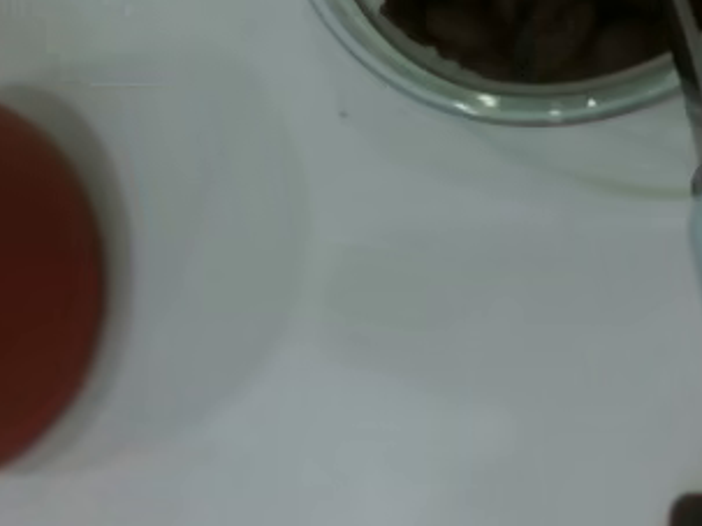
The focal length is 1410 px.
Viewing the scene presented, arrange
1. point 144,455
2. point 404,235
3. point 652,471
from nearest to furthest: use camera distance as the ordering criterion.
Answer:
point 652,471, point 404,235, point 144,455

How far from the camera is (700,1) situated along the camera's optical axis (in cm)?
17.3

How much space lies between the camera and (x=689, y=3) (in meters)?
0.173

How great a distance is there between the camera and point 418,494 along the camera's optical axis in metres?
0.269

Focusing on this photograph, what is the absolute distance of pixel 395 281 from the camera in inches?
10.79

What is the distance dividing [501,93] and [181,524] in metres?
0.155

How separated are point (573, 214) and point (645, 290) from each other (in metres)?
0.019

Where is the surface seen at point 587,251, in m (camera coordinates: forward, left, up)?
(0.253, -0.042, 0.002)

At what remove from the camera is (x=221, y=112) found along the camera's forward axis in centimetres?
30.0

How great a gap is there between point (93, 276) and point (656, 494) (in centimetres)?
13.0

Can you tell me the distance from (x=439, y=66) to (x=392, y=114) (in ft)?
0.302

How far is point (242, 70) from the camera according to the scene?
29.7 cm

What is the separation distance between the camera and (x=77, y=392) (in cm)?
31.7

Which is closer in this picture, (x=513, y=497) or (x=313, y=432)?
(x=513, y=497)

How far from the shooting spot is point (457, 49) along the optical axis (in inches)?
7.21

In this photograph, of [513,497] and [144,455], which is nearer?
[513,497]

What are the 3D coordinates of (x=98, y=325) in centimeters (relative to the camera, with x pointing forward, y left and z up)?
(31.4, 5.7, -1.4)

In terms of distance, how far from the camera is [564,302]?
255 millimetres

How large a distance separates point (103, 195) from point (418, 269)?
8.4cm

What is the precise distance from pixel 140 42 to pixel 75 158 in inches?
1.23

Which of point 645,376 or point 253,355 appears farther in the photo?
point 253,355

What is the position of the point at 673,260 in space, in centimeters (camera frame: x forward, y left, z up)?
(24.4, -5.4, 0.0)

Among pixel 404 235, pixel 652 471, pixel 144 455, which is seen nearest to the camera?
pixel 652 471
